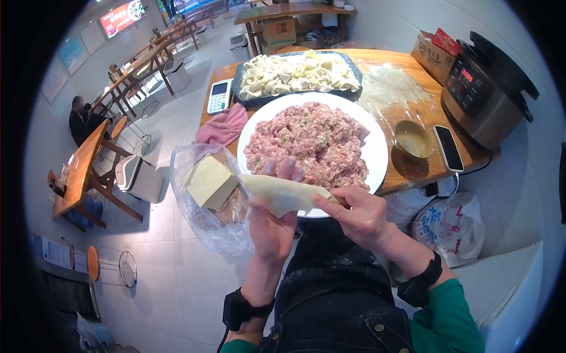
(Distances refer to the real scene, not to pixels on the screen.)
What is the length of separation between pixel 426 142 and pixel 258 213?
0.450 meters

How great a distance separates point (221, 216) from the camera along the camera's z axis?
1.215ft

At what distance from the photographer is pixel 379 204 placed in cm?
23.8

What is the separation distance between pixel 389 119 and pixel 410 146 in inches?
4.74

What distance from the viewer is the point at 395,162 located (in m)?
0.412

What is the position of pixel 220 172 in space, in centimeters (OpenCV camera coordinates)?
(-16.8, -2.6, 37.0)

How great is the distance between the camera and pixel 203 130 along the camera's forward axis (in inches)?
16.56

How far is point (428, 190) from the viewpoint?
74.6 centimetres

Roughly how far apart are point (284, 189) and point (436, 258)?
298mm

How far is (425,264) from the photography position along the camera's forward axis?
0.769ft

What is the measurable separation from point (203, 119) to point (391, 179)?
580 millimetres

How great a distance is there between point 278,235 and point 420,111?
0.611 metres

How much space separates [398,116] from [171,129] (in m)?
2.109

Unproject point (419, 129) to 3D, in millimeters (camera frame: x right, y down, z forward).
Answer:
(324, -144, 390)

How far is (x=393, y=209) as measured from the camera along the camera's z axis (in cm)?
90.0

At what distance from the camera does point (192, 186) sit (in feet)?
1.169

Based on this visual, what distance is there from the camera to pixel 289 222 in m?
0.269

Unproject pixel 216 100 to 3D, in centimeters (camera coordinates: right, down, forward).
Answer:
(-26.6, -26.9, 50.0)
